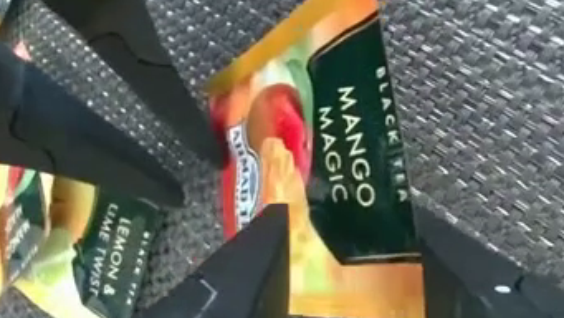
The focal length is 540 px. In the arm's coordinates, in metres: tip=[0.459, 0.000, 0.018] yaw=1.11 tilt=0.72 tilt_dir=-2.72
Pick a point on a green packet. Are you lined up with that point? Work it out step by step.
Green packet: at (83, 279)
Going straight down, the gripper lands at: (356, 235)
Offset right in the picture ≈ -0.108 m
Offset up in the picture ≈ -0.021 m
Picture right, in the arm's axes = (cos(yaw), sin(yaw)) = (cos(1.11), sin(1.11)) = (0.445, 0.896)
Picture up, in the arm's axes = (-sin(yaw), cos(yaw)) = (-0.896, 0.445)
Move = offset right × picture right + offset up × picture up = -0.108 × (0.445, 0.896) + (-0.021) × (-0.896, 0.445) = (-0.029, -0.106) m
Goal = tip + move = (0.459, 0.000) + (-0.029, -0.106) = (0.430, -0.106) m
Length of the move = √((-0.029)² + (-0.106)²) = 0.110 m
Lined up (within 0.02 m)? 0.110 ≥ 0.02, so no
